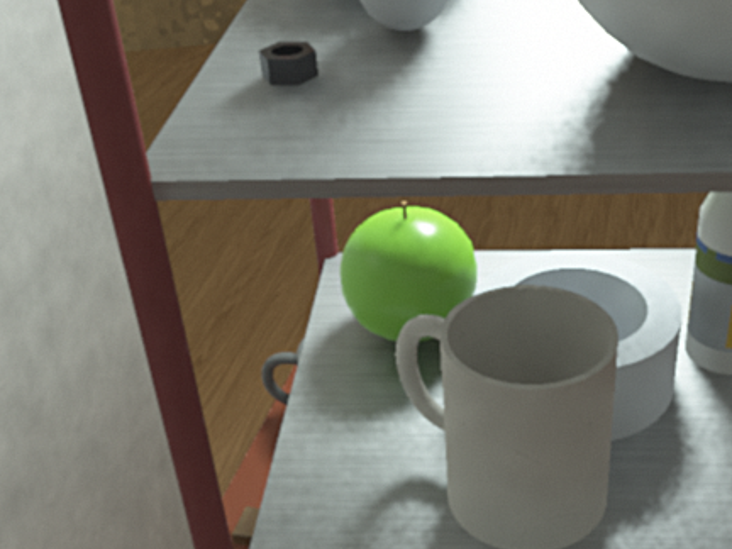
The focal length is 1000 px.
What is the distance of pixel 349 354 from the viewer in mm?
583

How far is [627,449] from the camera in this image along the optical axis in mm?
496

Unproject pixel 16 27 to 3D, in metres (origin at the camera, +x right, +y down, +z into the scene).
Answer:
(-0.340, -0.240, 0.999)

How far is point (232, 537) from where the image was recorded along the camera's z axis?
2.471ft

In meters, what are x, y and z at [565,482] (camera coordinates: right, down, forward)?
(0.086, 0.090, 0.425)

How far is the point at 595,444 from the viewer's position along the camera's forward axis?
424 millimetres

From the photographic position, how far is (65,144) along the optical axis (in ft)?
3.590

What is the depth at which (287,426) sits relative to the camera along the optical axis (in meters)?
0.534

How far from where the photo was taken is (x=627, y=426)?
1.642 feet

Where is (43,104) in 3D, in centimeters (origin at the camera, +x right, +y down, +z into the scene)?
(-33.1, -17.5, 105.1)

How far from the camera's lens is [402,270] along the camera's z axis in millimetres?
543

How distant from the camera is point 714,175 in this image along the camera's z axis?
0.294 m
